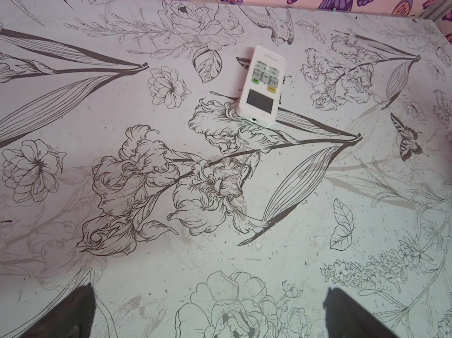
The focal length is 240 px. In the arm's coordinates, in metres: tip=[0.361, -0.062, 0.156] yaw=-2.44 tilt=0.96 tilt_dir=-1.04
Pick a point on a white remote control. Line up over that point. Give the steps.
White remote control: at (257, 106)
Where the gripper would land: (167, 300)
Offset right in the image ≈ 0.103 m
Offset up in the image ≈ 0.217 m
Image right, in the arm's axes = (cos(yaw), sin(yaw)) = (cos(-2.44), sin(-2.44)) = (-0.764, -0.645)
Image up, in the arm's axes = (-sin(yaw), cos(yaw)) = (0.645, -0.764)
Move = offset right · image right + offset up · image up = 0.103 · (-0.764, -0.645) + 0.217 · (0.645, -0.764) = (0.061, -0.232) m
Target = tip + move = (0.361, -0.062) + (0.061, -0.232) = (0.422, -0.294) m
Length of the move = √(0.061² + (-0.232)²) = 0.240 m
Lined up already (within 0.02 m)? 0.240 ≥ 0.02, so no
